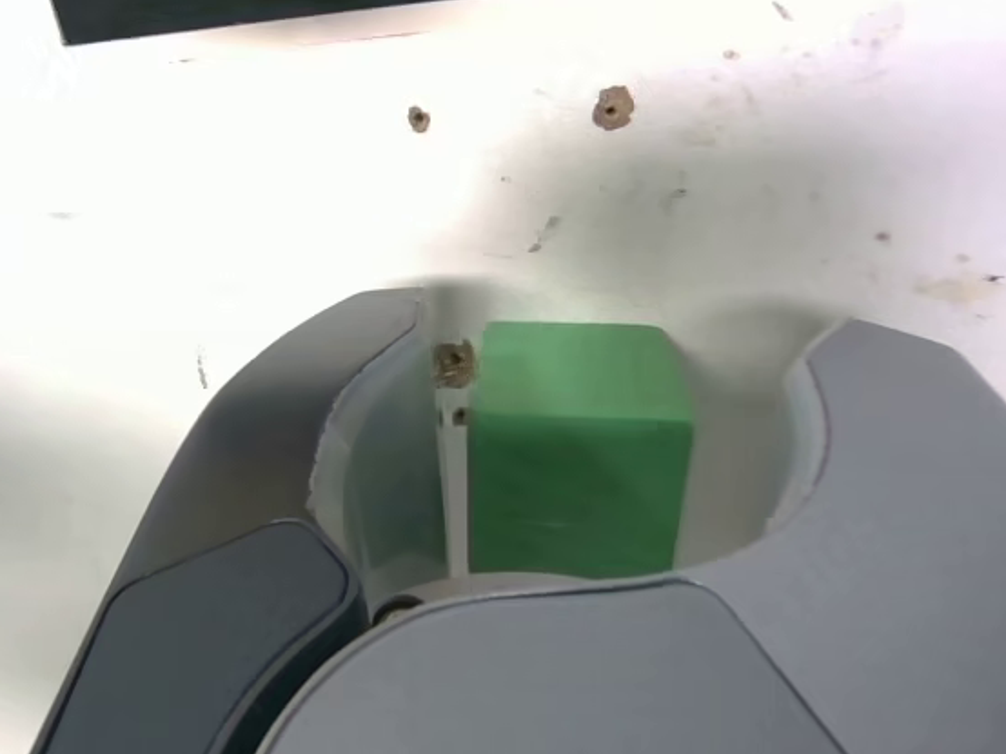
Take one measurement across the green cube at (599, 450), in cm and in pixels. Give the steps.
True size ≈ 3.9 cm
Edges: (470, 446), (691, 453)
Size in pixels = √((691 − 470)² + (453 − 446)²) = 221 px
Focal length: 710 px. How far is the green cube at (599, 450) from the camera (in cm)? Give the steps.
Depth = focal length × true size / size in pixels = 710 × 3.9 / 221 = 12.5 cm
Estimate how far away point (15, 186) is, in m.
0.162
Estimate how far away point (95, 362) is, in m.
0.181
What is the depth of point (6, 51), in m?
0.149
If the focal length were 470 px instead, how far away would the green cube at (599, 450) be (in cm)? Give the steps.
Depth = focal length × true size / size in pixels = 470 × 3.9 / 221 = 8.3 cm
